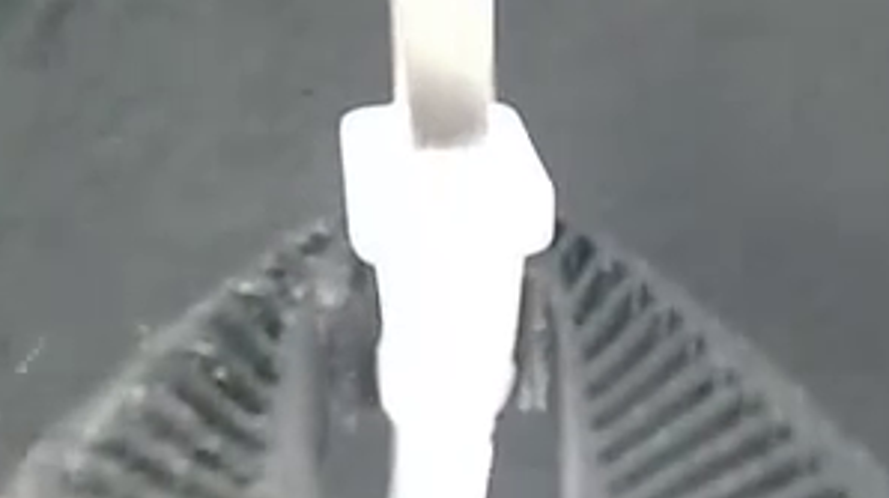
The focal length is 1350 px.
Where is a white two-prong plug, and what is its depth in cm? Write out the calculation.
Pixel: (448, 189)
Edge pixels: (376, 269), (542, 248)
Size in the image = √((542 - 376)² + (269 - 248)²) = 167 px
Actual size ≈ 1.5 cm
Distance = focal length · actual size / size in the image = 1350 · 1.5 / 167 = 12.1 cm
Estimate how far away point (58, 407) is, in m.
0.182
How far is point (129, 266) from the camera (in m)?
0.186
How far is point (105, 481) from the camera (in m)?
0.092
